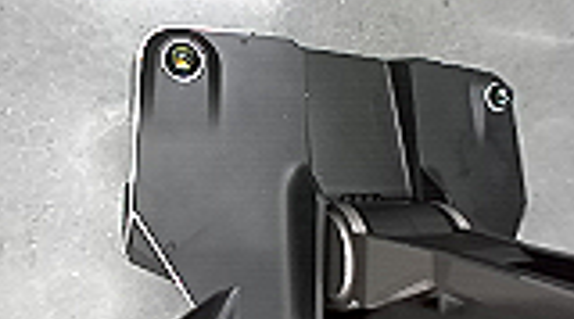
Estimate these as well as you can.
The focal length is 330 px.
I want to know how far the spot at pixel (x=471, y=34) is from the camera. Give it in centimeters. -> 96.4 centimeters
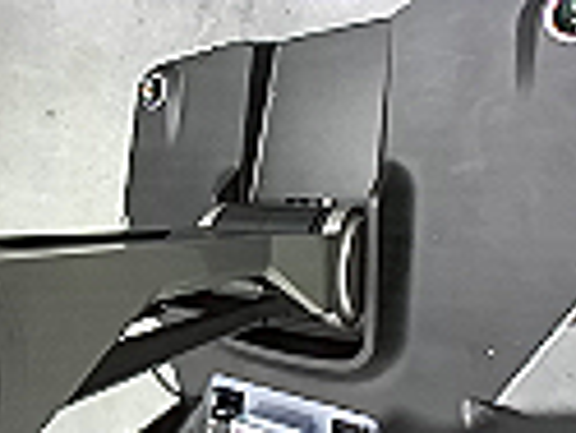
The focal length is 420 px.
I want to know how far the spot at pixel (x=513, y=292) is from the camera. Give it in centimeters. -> 38.0 centimeters
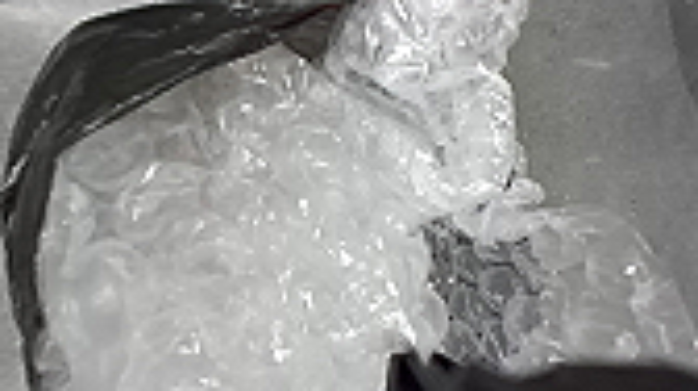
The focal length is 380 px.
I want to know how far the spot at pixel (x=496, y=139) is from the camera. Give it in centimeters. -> 22.1 centimeters
